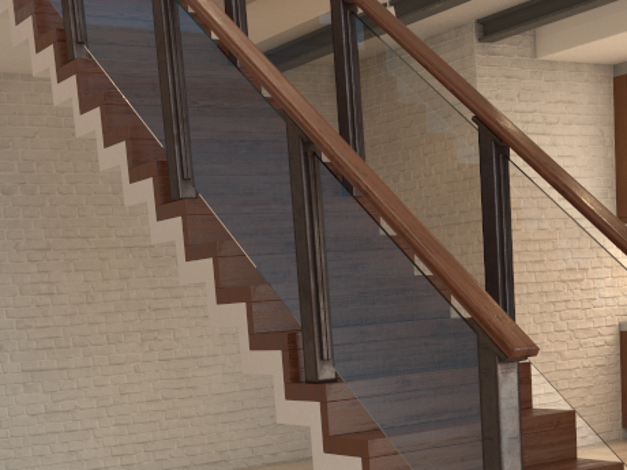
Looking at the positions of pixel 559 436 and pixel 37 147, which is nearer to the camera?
pixel 559 436

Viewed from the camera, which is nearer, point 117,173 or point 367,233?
point 367,233

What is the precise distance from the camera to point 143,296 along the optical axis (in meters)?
8.86

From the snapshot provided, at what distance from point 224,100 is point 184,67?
37 centimetres

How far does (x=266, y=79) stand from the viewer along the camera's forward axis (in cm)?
461

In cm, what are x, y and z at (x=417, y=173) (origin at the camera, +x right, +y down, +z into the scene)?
(46, -26, 540)

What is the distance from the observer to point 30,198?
8501 mm

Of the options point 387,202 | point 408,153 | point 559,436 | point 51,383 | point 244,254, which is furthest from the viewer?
point 51,383

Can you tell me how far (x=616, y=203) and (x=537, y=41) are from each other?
1350 mm

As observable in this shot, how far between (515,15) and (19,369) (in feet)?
13.5

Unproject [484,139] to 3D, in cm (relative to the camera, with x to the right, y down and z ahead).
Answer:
(68, -37, 496)

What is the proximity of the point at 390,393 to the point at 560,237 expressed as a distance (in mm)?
1029

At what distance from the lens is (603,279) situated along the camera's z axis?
14.6 ft

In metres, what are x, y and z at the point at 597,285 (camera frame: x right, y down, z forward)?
(1.05, 0.18, 4.47)

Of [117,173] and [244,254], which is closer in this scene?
[244,254]

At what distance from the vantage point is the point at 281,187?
4632mm

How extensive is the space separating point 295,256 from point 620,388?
51.5 inches

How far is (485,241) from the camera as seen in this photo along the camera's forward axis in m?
4.95

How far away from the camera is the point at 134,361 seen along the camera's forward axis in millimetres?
8770

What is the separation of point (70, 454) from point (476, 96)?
4626 millimetres

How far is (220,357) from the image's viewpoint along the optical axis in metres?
9.14

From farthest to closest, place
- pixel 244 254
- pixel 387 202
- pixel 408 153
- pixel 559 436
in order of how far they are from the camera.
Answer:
pixel 408 153 → pixel 244 254 → pixel 559 436 → pixel 387 202

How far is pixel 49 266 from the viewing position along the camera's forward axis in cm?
851
